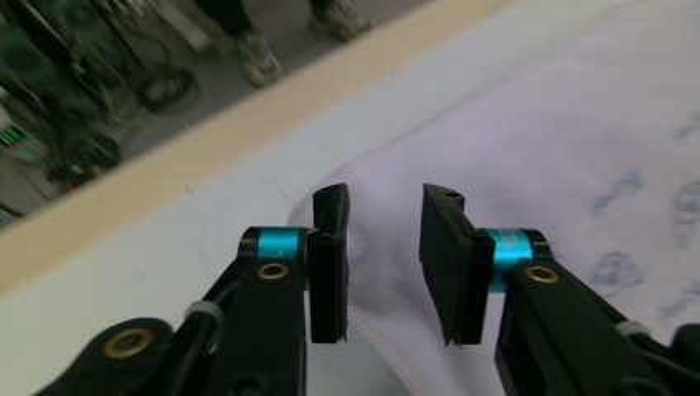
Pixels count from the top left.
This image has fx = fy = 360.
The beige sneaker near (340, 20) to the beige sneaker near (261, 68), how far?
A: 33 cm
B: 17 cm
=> A
